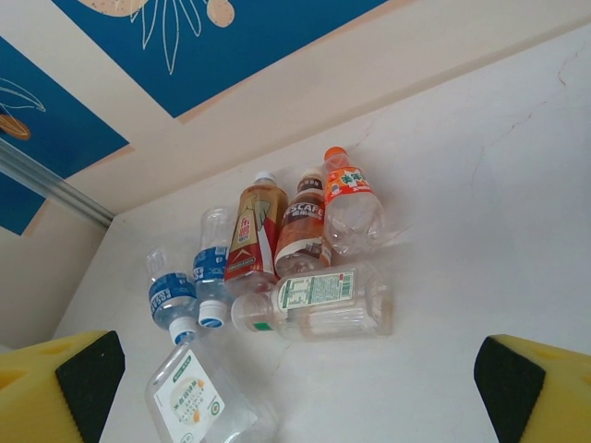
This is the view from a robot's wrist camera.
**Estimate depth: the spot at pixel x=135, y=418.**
0.441 m

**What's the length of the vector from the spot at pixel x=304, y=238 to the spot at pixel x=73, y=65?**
0.459 m

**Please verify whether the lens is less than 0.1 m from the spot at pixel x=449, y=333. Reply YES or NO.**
NO

